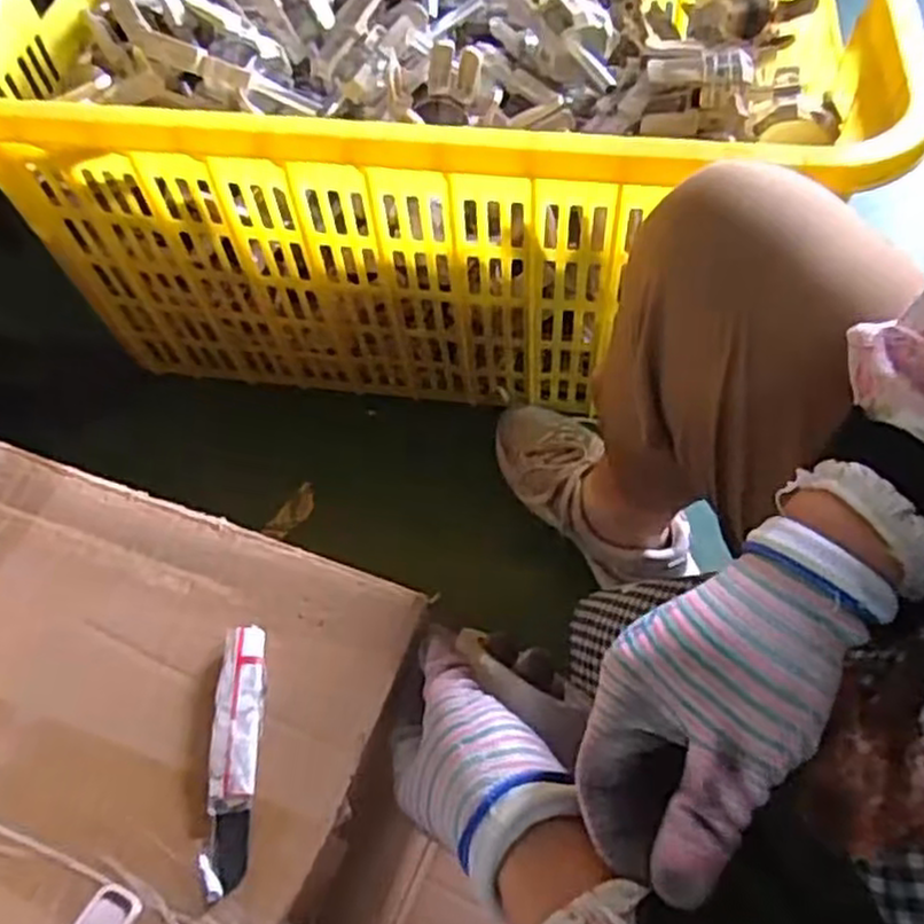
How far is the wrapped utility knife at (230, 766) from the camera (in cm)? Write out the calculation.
Edges: (247, 626), (219, 901)
Physical size across the view ~ 13.3 cm
Size in the image = sqrt((247 - 219)**2 + (901 - 626)**2) = 276 px
Focal length ~ 830 px
Distance from the camera = focal length * physical size / size in the image = 830 * 13.3 / 276 = 40.0 cm
